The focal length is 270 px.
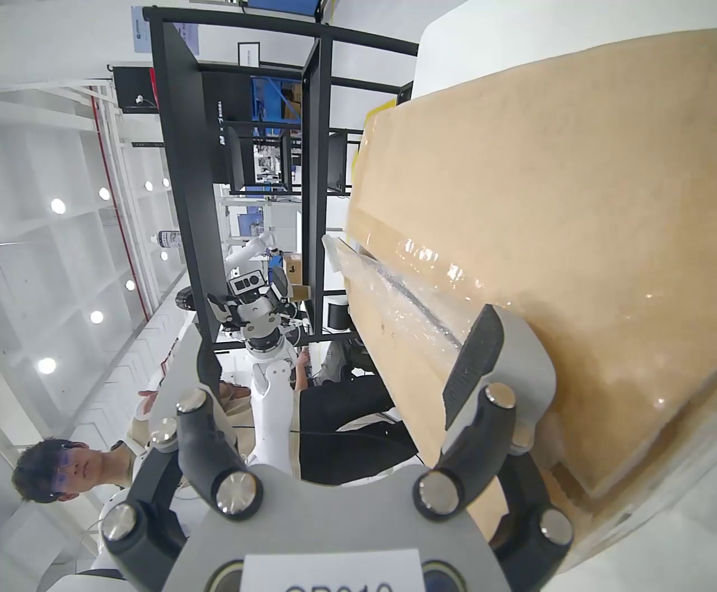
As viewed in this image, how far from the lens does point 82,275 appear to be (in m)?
3.932

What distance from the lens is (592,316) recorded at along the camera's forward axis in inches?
2.94

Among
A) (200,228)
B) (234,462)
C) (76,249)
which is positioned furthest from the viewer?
(76,249)

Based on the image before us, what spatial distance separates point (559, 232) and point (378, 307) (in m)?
0.150

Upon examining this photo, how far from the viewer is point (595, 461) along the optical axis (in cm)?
7.2

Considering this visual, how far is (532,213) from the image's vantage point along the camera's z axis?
3.67 inches

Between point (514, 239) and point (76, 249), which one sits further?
point (76, 249)

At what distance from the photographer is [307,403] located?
2.699 feet

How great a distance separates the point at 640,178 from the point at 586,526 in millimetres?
100

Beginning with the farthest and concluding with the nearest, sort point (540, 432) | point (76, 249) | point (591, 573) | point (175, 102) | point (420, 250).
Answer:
point (76, 249)
point (175, 102)
point (591, 573)
point (420, 250)
point (540, 432)

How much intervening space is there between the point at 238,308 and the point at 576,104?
464 mm

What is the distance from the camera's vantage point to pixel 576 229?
3.17 inches

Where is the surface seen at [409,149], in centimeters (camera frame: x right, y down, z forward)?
(3.8, -9.9, 17.7)

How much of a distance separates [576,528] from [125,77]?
445.5cm

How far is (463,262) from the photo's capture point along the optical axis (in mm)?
128

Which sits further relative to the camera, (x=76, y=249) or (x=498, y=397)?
(x=76, y=249)

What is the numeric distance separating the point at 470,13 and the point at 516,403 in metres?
0.480

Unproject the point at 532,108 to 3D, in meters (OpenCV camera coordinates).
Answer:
(0.068, -0.071, 0.094)

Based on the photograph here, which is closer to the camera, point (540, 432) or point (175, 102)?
point (540, 432)

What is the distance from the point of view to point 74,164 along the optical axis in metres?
3.668

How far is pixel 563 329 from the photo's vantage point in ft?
0.268

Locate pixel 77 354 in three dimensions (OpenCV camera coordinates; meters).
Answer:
(-4.036, 0.816, 3.819)

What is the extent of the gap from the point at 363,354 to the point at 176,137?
1.095 metres
